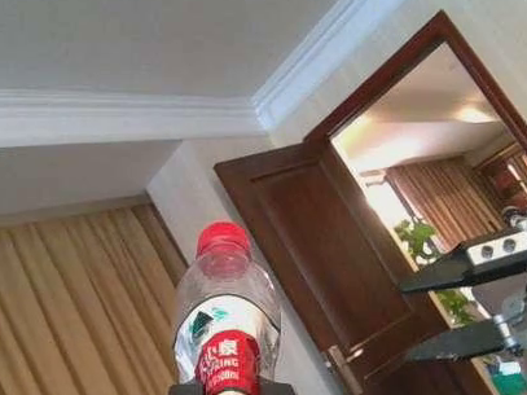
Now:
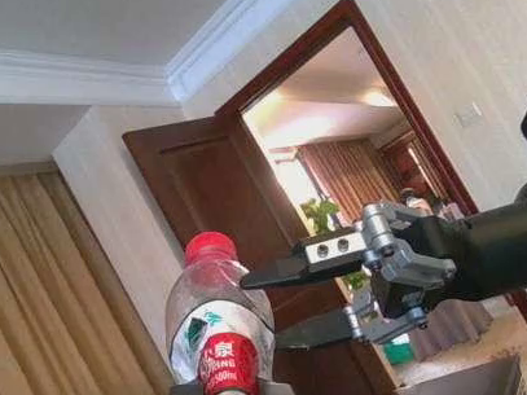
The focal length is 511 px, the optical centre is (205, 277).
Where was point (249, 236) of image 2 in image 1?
[342, 261]
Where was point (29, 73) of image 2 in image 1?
[126, 112]
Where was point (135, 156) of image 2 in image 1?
[226, 185]
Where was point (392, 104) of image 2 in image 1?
[491, 119]
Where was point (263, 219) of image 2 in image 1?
[356, 243]
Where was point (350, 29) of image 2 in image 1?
[444, 45]
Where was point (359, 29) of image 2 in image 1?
[454, 44]
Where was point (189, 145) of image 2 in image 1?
[279, 173]
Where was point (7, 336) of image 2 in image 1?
[105, 362]
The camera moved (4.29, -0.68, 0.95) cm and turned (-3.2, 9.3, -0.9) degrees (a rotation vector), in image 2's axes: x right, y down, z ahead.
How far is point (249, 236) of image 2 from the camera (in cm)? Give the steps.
In image 1: (342, 261)
Lens distortion: small
With the camera's turn undone = (342, 261) rotated by (3.2, -9.3, 0.9) degrees = (257, 235)
Parallax in x = 257 - 249 = 8 px, too small to triangulate
Estimated depth ~ 258.7 cm
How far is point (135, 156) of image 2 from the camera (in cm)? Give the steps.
In image 1: (226, 185)
Lens distortion: small
With the camera's turn undone = (226, 185) rotated by (3.2, -9.3, 0.9) degrees = (144, 154)
Parallax in x = 144 - 135 = 9 px, too small to triangulate
Estimated depth ~ 236.7 cm
